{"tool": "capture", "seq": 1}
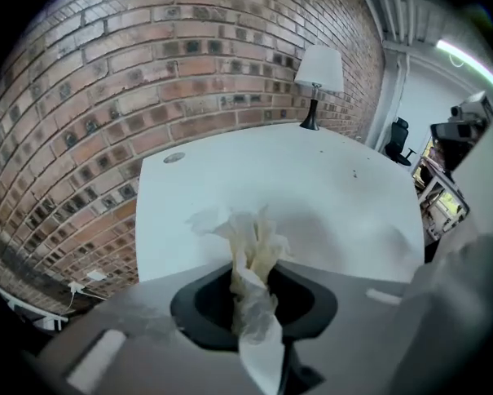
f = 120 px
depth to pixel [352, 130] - 1186 mm
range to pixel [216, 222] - 150 mm
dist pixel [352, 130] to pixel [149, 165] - 2029 mm
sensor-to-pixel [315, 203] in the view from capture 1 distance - 171 mm
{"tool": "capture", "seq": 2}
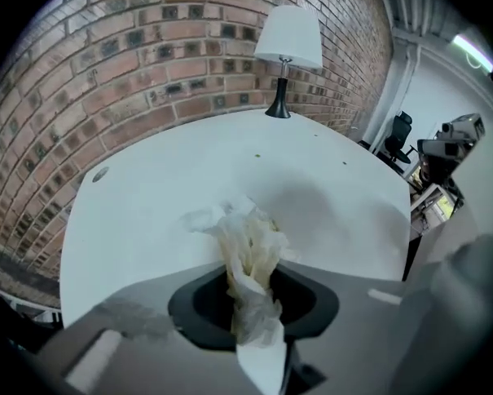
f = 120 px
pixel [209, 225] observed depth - 130 mm
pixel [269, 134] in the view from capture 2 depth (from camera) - 287 mm
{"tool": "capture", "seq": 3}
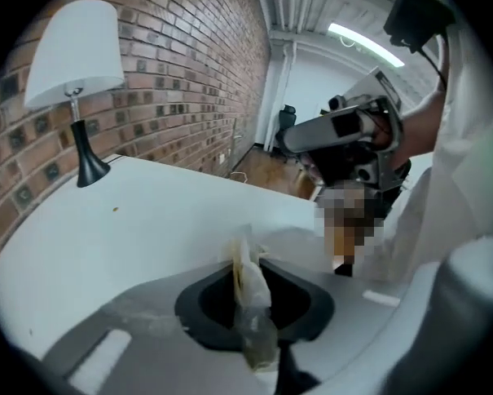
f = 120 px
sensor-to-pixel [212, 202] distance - 181 mm
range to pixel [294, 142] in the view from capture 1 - 350 mm
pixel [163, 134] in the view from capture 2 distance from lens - 302 mm
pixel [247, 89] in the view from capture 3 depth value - 1330 mm
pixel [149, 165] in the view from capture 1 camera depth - 269 mm
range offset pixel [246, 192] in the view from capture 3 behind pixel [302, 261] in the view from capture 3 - 88 mm
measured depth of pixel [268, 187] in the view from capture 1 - 198 mm
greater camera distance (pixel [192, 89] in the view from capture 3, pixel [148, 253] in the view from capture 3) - Pixel [192, 89] in the view from capture 3
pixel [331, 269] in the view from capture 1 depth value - 106 mm
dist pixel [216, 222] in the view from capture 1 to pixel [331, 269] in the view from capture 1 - 143 mm
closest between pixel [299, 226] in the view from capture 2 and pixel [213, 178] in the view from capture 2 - Pixel [299, 226] in the view from capture 2
